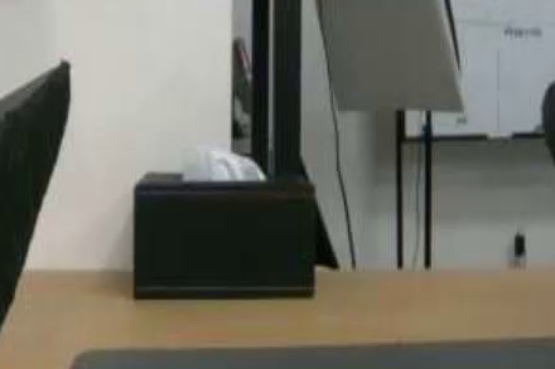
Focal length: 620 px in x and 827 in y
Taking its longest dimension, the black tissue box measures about 19.7 cm.
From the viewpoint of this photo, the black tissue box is 66.7 cm away.
